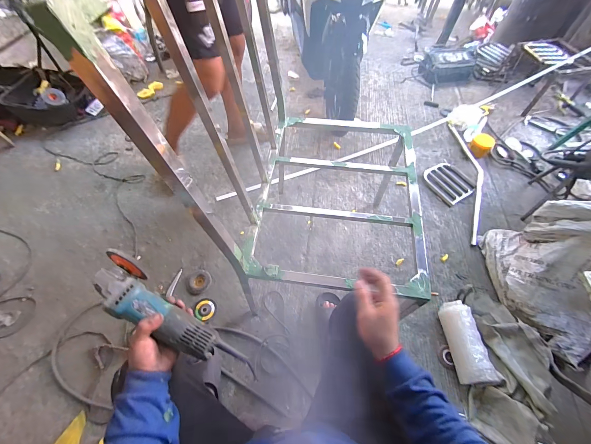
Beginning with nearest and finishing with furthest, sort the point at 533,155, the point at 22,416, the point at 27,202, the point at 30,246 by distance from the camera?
the point at 22,416 → the point at 30,246 → the point at 27,202 → the point at 533,155

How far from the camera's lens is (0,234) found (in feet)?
3.92

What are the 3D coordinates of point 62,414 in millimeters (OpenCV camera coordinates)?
(-761, 629, 862)

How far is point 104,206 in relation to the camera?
127.5 centimetres

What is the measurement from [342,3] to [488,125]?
1276mm

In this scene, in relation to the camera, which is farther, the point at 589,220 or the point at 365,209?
the point at 365,209

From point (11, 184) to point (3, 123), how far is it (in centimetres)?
42.2

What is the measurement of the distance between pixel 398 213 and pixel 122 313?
1.22 metres

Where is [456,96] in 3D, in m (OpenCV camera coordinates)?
(1.162, -0.902, 1.902)

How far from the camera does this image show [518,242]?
1137mm

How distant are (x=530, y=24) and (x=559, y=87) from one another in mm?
510

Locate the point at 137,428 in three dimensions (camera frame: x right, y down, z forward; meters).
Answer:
(-0.229, 0.300, 0.383)

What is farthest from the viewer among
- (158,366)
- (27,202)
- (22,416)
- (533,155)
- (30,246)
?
(533,155)

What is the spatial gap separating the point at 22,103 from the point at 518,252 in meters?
2.64

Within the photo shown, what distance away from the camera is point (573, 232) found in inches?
37.63

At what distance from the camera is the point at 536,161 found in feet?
5.00

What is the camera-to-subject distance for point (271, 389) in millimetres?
925

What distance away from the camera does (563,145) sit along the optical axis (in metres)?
1.60

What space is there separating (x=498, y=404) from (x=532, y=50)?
205.3cm

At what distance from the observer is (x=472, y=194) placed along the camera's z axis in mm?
1402

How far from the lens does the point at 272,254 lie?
1196mm

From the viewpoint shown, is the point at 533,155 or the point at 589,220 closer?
the point at 589,220

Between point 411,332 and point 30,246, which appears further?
point 30,246
